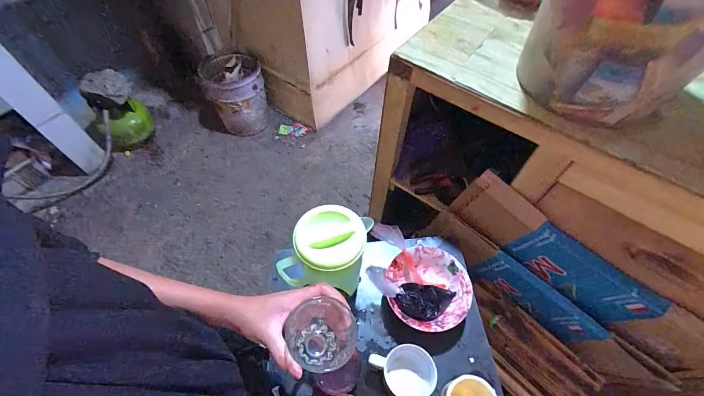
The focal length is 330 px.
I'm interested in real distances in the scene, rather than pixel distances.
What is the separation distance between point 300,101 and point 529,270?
1340mm

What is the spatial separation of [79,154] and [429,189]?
1.606m

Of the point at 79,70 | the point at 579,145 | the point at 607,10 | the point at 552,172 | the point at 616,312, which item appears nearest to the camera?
the point at 607,10

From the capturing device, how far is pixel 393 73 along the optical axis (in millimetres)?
578

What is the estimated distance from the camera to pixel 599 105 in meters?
0.446

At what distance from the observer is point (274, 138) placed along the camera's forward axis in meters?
1.655

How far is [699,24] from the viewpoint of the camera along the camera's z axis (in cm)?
34.2

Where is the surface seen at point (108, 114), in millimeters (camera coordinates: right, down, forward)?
(-1101, -377, 1491)

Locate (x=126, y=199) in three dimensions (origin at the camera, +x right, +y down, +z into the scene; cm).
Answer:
(-103.0, 0.5, 150.5)

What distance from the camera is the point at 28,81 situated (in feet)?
4.228

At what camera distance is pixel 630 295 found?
0.579 metres

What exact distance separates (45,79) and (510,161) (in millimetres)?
1849

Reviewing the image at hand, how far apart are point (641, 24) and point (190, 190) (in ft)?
5.274

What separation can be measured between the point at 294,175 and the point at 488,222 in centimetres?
111.7

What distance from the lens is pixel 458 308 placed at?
1.919 ft

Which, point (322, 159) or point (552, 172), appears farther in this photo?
point (322, 159)

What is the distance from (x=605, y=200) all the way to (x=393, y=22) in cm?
150.4

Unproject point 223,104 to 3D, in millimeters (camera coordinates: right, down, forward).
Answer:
(-611, -443, 1565)

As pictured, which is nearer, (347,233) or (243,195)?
(347,233)

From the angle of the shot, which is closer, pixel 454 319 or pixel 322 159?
pixel 454 319

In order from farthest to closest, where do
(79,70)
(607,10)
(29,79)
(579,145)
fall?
1. (79,70)
2. (29,79)
3. (579,145)
4. (607,10)

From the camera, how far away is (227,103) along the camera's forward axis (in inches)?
60.57

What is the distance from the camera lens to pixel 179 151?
1.613 m
